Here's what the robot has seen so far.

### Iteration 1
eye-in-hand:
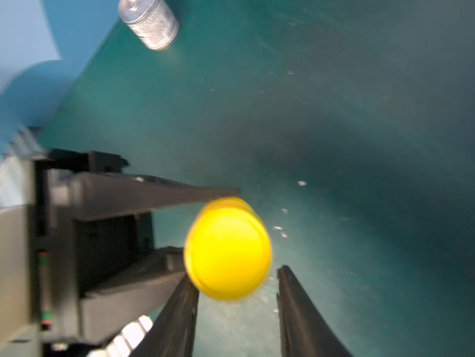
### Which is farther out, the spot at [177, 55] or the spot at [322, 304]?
the spot at [177, 55]

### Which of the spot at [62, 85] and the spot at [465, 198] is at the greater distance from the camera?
the spot at [62, 85]

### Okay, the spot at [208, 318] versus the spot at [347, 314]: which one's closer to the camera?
the spot at [347, 314]


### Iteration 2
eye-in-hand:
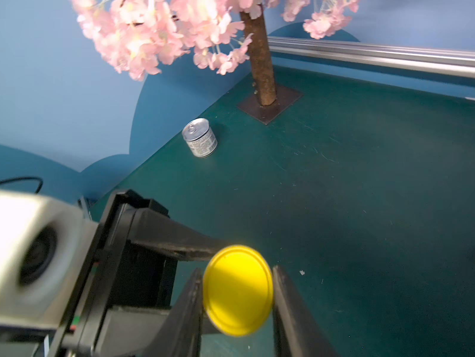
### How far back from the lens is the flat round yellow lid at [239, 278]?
0.090 m

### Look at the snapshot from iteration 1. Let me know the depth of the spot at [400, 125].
0.232 m

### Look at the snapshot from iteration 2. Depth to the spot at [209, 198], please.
0.448 m

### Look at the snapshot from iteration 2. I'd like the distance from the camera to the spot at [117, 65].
0.286 m

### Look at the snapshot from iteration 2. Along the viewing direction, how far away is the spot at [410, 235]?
0.301 m

